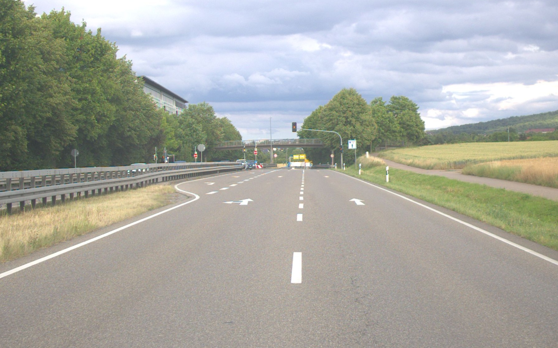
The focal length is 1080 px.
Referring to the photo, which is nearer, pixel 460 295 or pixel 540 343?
pixel 540 343

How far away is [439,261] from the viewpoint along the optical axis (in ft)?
50.4

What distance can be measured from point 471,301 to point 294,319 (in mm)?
2308

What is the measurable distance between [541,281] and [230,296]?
155 inches

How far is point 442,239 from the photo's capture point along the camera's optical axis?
19166mm

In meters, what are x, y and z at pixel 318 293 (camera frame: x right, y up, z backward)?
(0.43, -1.30, -11.76)

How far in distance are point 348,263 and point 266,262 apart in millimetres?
1149

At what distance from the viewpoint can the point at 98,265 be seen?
14602 mm

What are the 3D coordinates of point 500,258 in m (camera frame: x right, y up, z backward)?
(3.25, -1.24, -15.86)

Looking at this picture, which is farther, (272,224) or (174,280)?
(272,224)

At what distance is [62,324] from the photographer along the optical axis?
9.49 metres

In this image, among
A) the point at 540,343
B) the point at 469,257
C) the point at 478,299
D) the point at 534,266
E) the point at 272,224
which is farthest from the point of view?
the point at 272,224

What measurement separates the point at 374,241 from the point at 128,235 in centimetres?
454

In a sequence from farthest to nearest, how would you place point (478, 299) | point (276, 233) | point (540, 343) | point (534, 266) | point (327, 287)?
point (276, 233), point (534, 266), point (327, 287), point (478, 299), point (540, 343)

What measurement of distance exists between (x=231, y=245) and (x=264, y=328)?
8.29 metres

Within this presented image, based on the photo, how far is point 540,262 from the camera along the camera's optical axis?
15.2m

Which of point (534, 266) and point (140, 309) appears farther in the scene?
point (534, 266)

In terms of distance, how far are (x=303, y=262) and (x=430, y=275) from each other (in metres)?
2.17

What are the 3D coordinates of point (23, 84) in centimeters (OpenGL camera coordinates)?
(-1463, 510, -6140)

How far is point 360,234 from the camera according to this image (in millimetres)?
20153

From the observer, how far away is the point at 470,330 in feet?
30.8

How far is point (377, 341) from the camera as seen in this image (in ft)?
28.8

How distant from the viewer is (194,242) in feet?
60.0
